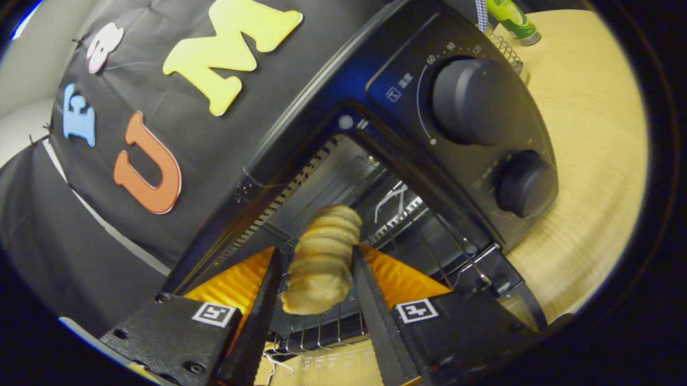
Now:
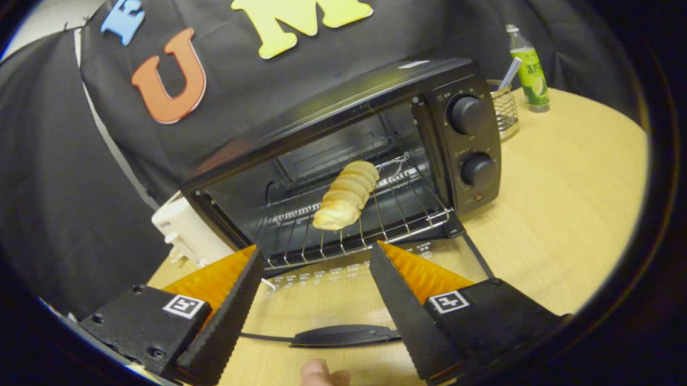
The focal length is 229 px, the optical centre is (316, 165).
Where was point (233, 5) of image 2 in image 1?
[165, 70]
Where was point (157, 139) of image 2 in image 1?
[164, 230]
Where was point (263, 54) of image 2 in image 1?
[215, 111]
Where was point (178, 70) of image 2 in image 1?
[147, 158]
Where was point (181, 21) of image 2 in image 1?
[127, 107]
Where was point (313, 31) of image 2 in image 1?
[252, 64]
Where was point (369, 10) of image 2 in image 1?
[298, 16]
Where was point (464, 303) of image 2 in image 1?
on the gripper
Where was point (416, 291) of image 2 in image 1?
on the gripper
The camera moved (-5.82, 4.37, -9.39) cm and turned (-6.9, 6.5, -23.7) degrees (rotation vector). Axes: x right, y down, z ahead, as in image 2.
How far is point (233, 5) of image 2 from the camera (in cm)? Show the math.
Match in image 1: (165, 70)
Lens distortion: too large to triangulate
Depth ≈ 49.7 cm
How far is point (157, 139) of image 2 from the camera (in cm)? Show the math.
Match in image 1: (164, 230)
Lens distortion: too large to triangulate
Depth ≈ 63.4 cm
